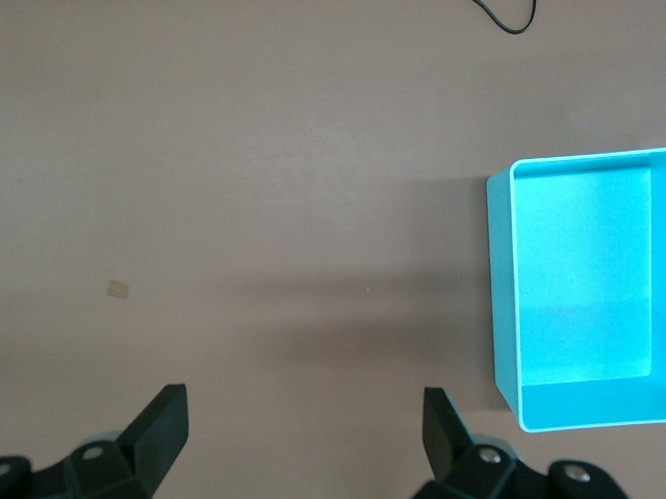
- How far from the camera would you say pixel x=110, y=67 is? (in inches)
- 21.0 in
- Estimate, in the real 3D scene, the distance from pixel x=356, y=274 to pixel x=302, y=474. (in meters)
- 0.306 m
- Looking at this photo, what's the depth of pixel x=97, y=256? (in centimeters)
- 55.8 cm
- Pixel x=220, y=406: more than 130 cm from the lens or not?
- no
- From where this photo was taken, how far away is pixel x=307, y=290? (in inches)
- 22.0 in
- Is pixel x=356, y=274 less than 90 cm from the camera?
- yes
